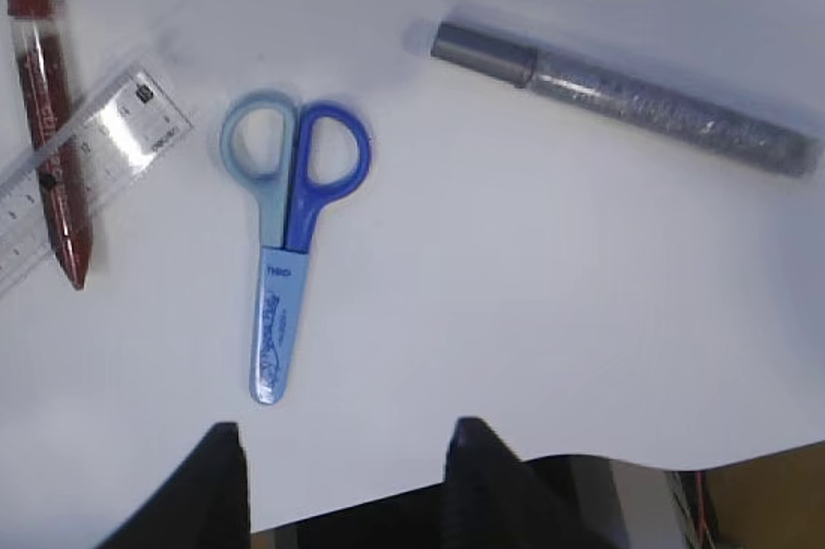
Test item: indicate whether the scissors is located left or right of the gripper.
left
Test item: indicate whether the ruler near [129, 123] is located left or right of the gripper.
left
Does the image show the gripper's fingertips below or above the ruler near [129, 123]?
below
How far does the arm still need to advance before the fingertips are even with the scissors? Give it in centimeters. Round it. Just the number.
16
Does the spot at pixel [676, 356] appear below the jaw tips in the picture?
no
